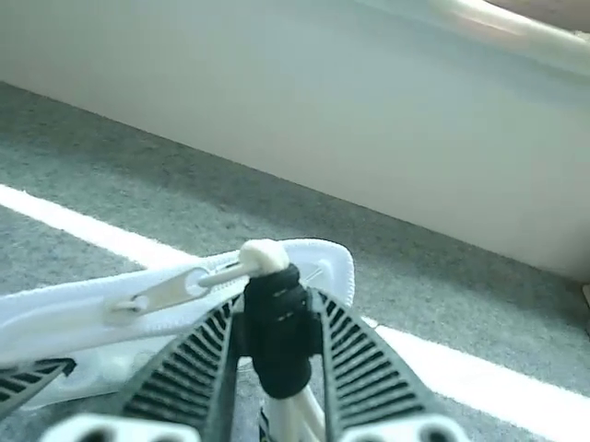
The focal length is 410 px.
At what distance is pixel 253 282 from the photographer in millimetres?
121

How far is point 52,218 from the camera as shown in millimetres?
399

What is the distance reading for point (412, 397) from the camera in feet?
0.27

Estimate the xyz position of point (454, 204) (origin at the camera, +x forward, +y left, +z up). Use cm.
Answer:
(53.1, -19.0, 2.1)

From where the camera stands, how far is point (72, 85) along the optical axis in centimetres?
54.6

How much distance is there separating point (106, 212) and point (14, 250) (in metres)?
0.09

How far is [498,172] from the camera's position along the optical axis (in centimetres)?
49.9

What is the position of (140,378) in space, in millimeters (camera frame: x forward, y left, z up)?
(85, 34, -32)

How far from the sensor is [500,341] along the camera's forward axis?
41.1cm

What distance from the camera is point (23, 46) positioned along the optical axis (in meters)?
0.53

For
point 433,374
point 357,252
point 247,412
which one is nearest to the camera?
point 247,412

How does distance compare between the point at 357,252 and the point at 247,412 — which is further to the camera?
the point at 357,252

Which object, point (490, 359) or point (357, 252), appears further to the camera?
point (357, 252)

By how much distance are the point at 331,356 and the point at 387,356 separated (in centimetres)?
1.3

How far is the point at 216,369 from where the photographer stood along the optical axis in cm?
9.4

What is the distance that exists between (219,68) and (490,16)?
0.30 metres

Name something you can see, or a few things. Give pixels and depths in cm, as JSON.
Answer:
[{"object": "white wall", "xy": [369, 110], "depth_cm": 48.9}]

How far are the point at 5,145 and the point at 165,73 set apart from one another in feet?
0.66
